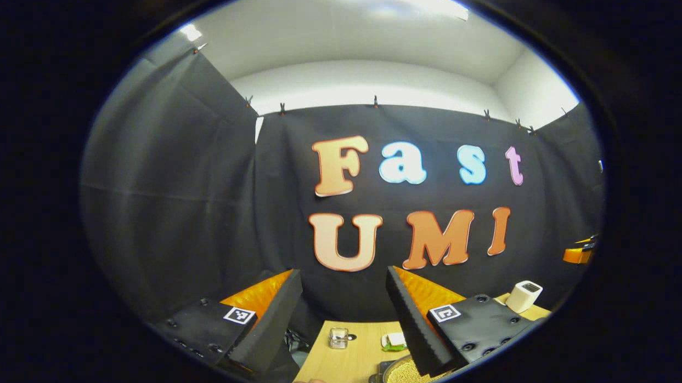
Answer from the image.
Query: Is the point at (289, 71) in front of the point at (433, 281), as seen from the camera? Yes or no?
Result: No.
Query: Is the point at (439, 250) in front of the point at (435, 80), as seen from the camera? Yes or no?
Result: Yes.
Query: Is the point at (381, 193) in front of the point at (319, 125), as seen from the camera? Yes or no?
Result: Yes.
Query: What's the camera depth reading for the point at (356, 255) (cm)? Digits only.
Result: 73.2
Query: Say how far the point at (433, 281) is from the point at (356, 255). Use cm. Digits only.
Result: 40.2
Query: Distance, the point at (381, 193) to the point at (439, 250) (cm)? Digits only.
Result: 40.3
